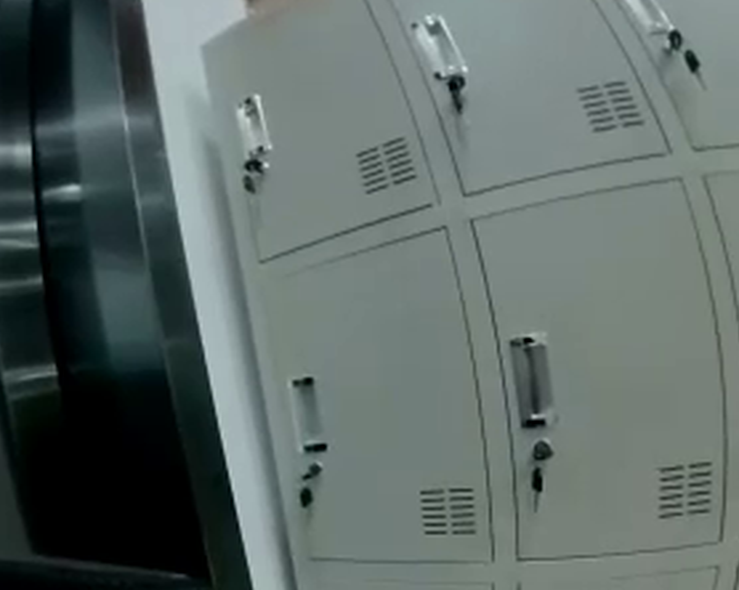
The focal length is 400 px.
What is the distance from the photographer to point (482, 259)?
0.510 m

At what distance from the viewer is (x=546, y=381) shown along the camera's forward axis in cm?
47.6

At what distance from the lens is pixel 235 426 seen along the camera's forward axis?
512mm

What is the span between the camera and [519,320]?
0.493 metres

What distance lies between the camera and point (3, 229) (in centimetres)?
42.6
